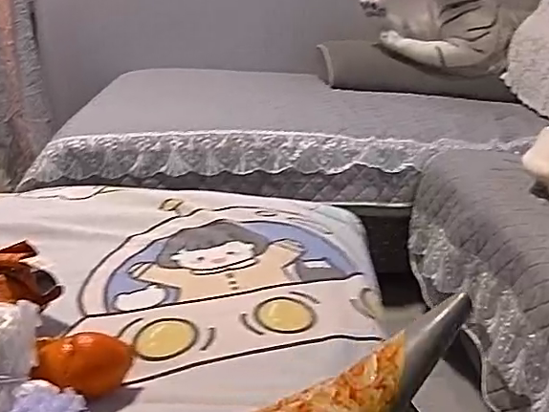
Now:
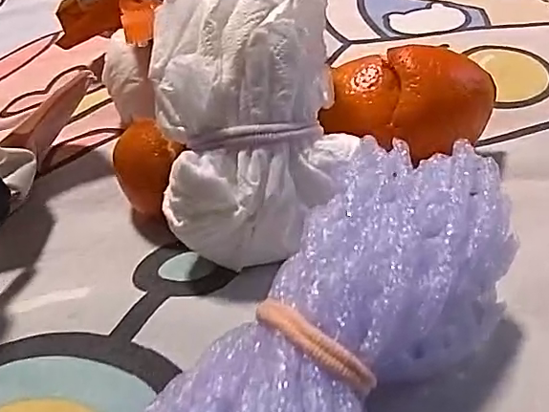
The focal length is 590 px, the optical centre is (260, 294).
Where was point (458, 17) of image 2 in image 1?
[160, 296]
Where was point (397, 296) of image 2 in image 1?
out of view
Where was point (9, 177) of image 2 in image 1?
out of view
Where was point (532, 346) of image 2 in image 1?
out of view
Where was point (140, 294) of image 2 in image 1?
out of view
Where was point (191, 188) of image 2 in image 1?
out of view
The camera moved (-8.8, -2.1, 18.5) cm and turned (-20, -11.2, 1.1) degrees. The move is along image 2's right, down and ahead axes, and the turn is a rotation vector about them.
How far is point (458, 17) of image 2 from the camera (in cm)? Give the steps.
Same point in image 1: (160, 296)
Lens distortion: too large to triangulate
Depth ≈ 25.5 cm
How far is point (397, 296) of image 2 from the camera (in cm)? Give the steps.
Same point in image 1: out of view, so can't triangulate
Depth ≈ 10.5 cm
